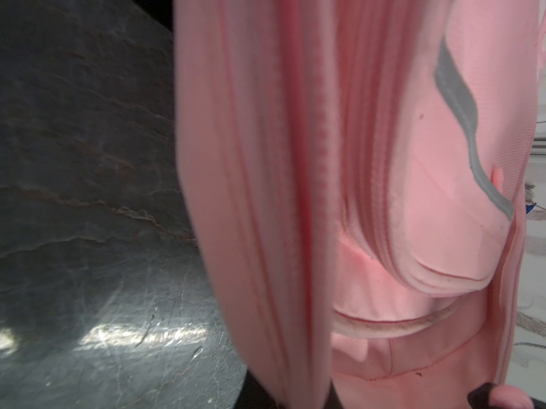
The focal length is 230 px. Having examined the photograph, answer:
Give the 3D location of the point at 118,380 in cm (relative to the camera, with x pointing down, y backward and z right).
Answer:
(7.3, -11.0, -6.7)

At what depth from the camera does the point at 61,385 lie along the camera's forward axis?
98mm

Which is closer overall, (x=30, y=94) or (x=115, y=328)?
(x=30, y=94)

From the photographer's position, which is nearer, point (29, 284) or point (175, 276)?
point (29, 284)

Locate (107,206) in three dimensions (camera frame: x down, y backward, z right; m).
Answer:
(0.000, -0.096, -0.063)

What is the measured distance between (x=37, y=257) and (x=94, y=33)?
7.4 centimetres

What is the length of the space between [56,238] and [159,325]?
0.055 metres

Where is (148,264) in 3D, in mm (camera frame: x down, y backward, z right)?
(25, -108, -54)

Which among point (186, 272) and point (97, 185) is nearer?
point (97, 185)

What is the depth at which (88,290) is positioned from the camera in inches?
3.82

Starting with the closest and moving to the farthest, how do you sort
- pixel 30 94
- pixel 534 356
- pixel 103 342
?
pixel 30 94 < pixel 103 342 < pixel 534 356

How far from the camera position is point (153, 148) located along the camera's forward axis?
3.99 inches

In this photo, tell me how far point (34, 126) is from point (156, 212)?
44mm

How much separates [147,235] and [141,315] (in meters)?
0.035

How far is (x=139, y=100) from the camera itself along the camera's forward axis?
0.313 ft

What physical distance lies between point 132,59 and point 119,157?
0.035 meters

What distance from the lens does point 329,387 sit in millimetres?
65

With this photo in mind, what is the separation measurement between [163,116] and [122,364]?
0.103 m

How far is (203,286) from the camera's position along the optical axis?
0.127m

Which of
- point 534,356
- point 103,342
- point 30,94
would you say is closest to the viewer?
point 30,94

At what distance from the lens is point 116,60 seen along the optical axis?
0.089 m

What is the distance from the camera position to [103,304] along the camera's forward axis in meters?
0.101

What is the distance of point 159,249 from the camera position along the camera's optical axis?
11.0cm
